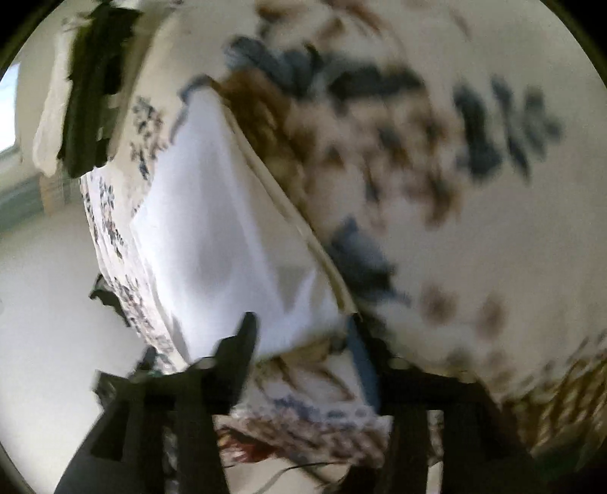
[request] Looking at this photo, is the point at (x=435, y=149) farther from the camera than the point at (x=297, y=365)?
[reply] No
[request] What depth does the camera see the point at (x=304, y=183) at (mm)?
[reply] 147 mm
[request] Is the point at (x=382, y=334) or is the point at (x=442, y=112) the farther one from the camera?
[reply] The point at (x=382, y=334)
